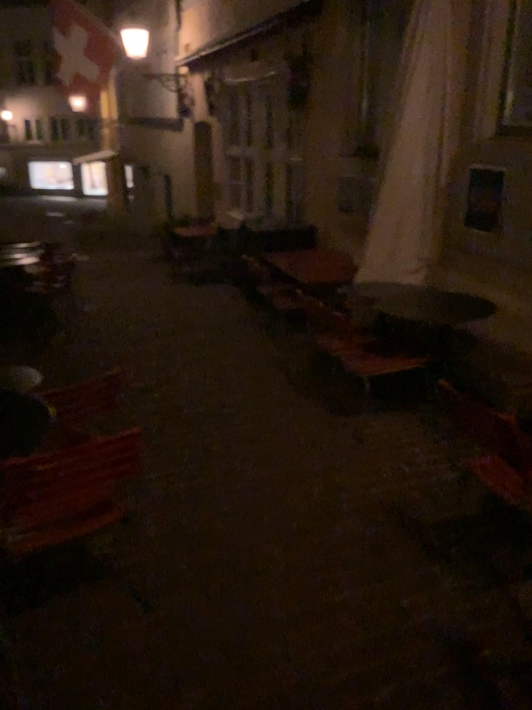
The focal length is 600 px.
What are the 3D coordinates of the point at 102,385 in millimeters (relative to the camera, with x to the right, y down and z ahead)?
(-667, 157, 2455)

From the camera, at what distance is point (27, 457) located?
6.31 feet

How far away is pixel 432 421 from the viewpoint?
12.0 feet

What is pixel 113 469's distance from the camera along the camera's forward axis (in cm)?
195

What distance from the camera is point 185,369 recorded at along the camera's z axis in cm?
493

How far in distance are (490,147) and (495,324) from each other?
113cm

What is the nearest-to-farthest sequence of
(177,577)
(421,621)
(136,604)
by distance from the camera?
(421,621)
(136,604)
(177,577)

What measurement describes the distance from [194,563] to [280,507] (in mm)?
549

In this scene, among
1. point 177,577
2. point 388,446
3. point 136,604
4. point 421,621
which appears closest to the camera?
point 421,621

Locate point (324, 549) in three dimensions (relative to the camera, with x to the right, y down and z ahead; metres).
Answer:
(0.25, 0.85, 2.51)

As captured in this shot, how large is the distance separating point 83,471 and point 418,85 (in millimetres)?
3579

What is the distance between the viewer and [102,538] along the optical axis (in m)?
2.57

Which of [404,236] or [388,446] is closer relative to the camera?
[388,446]

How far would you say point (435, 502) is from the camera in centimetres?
281

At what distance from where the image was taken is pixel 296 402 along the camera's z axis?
13.7ft

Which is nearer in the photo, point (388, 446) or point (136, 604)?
point (136, 604)

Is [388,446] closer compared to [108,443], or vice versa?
[108,443]

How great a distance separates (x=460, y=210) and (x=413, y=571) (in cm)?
293

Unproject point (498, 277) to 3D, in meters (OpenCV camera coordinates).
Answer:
(1.57, -0.47, 4.02)

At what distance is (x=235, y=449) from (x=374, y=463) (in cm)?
80

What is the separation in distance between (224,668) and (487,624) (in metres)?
0.90

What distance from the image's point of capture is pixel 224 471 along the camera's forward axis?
3.23 m

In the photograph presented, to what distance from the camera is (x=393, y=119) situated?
4273mm
